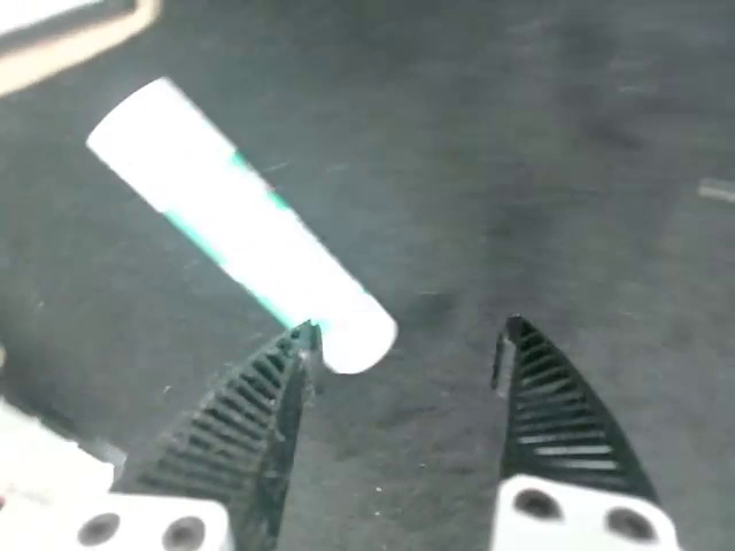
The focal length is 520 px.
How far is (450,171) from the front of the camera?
129 millimetres

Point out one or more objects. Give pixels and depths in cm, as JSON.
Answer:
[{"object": "white tube", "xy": [236, 224], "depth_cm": 14.0}]

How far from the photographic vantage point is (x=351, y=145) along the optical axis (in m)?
0.127

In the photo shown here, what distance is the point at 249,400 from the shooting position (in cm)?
10.4

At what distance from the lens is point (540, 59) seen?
0.114 m

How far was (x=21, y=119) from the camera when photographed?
0.131 metres

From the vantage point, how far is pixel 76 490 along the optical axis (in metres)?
0.199

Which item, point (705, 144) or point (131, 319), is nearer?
point (705, 144)

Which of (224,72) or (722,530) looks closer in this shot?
(224,72)

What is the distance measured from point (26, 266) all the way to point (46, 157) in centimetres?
3.7

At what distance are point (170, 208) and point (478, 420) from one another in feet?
0.374

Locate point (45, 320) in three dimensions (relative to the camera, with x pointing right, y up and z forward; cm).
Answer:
(-9.8, -1.6, 16.3)

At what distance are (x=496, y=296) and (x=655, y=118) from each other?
57mm

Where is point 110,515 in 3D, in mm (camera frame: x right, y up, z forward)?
(-36, -36, 76)

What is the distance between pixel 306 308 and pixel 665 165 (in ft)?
0.325

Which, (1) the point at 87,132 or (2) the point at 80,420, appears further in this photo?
(2) the point at 80,420

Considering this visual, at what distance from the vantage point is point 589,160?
0.124 meters

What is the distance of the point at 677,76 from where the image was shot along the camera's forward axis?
0.373 ft
